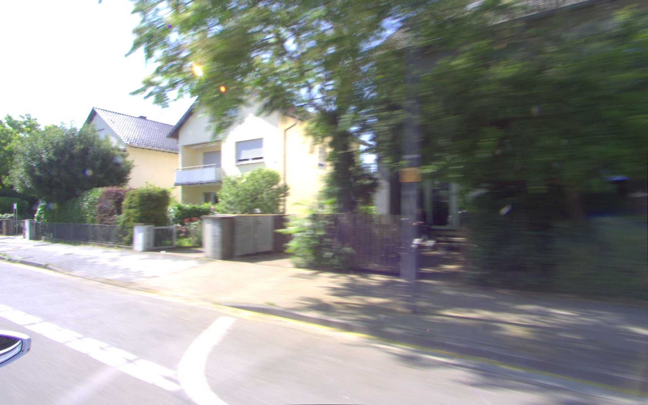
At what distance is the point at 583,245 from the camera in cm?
543

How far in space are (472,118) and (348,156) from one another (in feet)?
10.4

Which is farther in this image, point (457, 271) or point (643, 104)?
point (457, 271)

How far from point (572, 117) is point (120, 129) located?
105 feet

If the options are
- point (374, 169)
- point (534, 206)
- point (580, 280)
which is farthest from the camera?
point (374, 169)

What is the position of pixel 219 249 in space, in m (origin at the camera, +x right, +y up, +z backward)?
(-3.09, -1.16, -9.73)

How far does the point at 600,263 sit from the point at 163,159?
3156 cm

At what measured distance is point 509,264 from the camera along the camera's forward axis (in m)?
5.91

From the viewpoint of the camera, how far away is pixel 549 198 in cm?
696

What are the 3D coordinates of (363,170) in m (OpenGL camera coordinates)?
(1.11, 1.04, -9.40)

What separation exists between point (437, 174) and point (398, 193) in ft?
20.9

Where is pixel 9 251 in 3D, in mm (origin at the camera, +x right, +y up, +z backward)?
(-12224, -1585, -12859)

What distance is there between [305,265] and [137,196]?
7.98m

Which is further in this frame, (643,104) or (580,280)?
(580,280)

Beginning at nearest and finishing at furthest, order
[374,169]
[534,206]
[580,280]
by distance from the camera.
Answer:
[580,280] → [534,206] → [374,169]

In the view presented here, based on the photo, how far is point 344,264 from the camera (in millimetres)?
7683

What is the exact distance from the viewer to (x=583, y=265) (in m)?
5.31

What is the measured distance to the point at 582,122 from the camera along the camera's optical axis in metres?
4.61

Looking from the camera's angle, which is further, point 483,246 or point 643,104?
point 483,246

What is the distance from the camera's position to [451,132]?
551 cm

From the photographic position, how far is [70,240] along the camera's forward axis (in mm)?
15488

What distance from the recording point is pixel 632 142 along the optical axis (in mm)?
4370

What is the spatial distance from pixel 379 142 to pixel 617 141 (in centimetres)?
394
